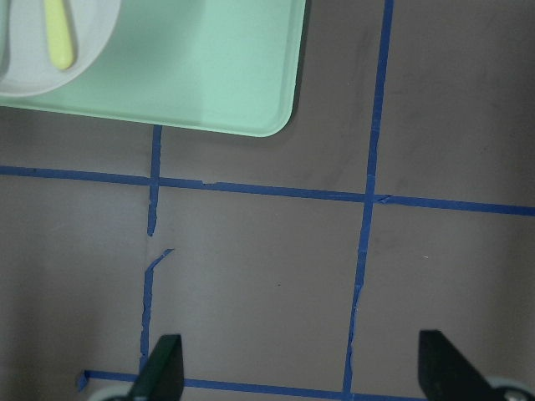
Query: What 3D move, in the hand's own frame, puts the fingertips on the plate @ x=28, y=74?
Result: Left by 11.0 inches, up by 6.7 inches, forward by 11.2 inches.
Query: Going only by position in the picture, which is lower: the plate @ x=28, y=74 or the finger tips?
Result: The finger tips.
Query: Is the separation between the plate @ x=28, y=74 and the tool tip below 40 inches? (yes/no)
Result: Yes.
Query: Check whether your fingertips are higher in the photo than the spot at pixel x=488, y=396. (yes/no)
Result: Yes.
